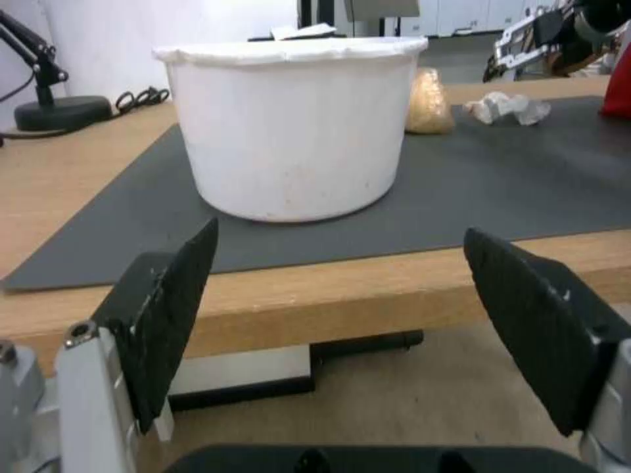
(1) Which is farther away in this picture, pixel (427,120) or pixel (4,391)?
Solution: Pixel (427,120) is farther.
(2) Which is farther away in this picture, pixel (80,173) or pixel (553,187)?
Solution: Pixel (80,173) is farther.
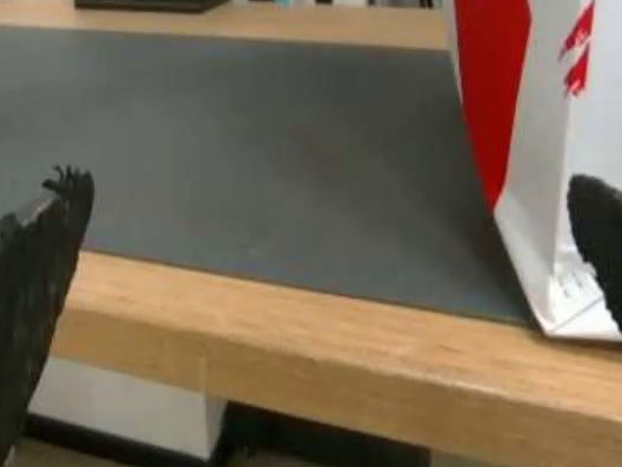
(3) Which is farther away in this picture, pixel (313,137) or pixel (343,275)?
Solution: Pixel (313,137) is farther.
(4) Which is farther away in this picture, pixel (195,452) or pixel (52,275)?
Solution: Pixel (195,452) is farther.
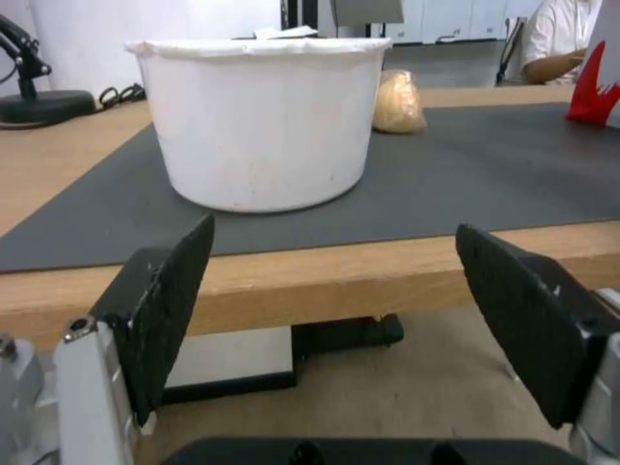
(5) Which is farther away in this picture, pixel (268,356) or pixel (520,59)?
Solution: Pixel (520,59) is farther.
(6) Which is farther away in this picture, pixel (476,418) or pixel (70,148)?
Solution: Pixel (476,418) is farther.
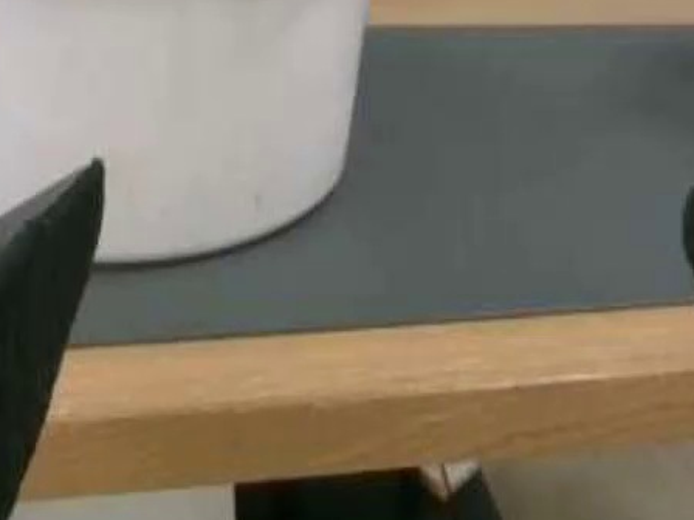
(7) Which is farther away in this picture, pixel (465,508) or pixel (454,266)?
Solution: Pixel (465,508) is farther.
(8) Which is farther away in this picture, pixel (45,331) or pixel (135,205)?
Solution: Pixel (135,205) is farther.
